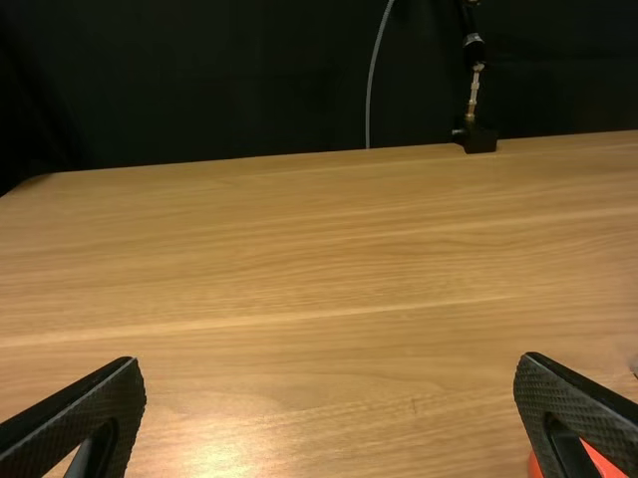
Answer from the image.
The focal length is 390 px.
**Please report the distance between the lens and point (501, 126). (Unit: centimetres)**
Roughly 70.5 cm.

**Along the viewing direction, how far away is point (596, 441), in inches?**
Roughly 2.3 in.

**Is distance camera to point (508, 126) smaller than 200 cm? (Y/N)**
Y.

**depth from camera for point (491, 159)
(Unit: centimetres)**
Roughly 54.8 cm.

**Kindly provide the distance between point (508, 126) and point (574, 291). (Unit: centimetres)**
Roughly 47.7 cm.

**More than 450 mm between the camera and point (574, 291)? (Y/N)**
N.

